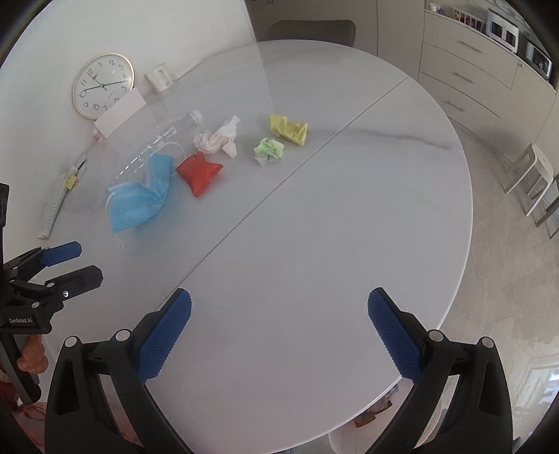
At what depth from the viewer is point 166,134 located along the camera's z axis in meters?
0.387

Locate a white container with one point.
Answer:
[353,442]

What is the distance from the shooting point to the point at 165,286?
0.227 meters

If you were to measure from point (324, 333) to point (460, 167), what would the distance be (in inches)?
11.70

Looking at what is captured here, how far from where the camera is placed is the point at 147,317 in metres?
0.074

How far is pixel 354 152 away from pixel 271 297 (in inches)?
8.34

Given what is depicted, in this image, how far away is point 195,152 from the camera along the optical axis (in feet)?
1.071

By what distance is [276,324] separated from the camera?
189mm

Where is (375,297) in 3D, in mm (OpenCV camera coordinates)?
(49, 33, 98)

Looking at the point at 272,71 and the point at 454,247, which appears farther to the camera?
the point at 272,71

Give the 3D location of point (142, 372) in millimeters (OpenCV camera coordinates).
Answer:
(-49, 50, 53)

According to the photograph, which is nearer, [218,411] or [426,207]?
[218,411]

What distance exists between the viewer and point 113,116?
1.603 ft

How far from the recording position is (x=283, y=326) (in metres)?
0.188

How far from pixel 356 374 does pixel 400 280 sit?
9.9 cm

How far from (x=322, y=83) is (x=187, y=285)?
0.445m

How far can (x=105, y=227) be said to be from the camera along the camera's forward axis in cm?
30.0

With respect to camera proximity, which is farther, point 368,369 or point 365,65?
point 365,65
